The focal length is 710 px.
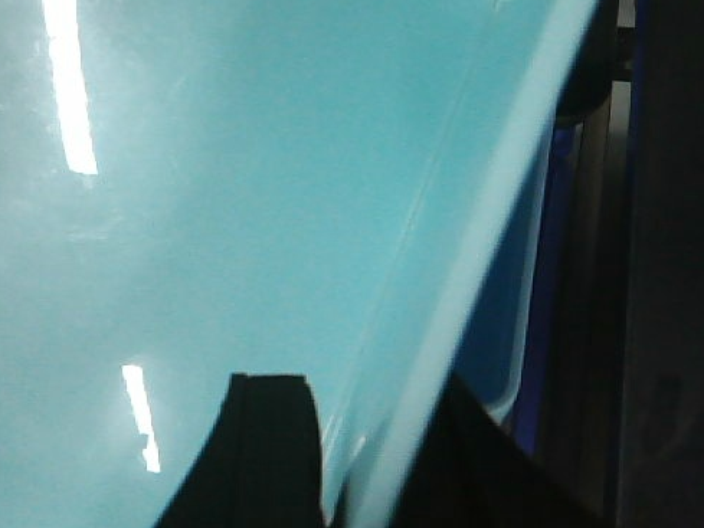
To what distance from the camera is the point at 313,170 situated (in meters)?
0.198

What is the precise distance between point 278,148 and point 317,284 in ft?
0.130

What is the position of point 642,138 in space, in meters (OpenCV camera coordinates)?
(0.145, -0.063, 0.358)

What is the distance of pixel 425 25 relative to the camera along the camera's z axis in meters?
0.206

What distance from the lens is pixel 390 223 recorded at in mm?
204

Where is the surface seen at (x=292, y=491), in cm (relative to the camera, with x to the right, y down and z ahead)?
(-0.7, 2.6, 8.4)

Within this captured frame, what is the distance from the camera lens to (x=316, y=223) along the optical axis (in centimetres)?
19.9

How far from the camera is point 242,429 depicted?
0.095 m

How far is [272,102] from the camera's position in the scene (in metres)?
0.197

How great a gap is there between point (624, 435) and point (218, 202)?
0.188 meters

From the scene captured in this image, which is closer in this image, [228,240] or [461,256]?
[461,256]

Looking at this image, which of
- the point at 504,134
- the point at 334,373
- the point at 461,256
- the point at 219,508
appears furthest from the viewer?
the point at 334,373

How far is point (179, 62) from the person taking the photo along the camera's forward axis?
0.196 meters

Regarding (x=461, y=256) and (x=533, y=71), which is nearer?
(x=461, y=256)

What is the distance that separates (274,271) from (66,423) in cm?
7.1

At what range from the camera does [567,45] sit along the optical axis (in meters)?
0.115

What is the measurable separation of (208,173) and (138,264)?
0.103 ft

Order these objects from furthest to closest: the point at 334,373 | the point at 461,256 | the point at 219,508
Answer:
the point at 334,373 → the point at 461,256 → the point at 219,508

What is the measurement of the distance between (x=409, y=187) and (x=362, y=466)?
0.118 m

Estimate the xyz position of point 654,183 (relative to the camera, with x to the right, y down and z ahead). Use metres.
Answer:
(0.145, -0.039, 0.344)

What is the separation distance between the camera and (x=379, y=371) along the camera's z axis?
153mm

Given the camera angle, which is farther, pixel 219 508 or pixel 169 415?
pixel 169 415
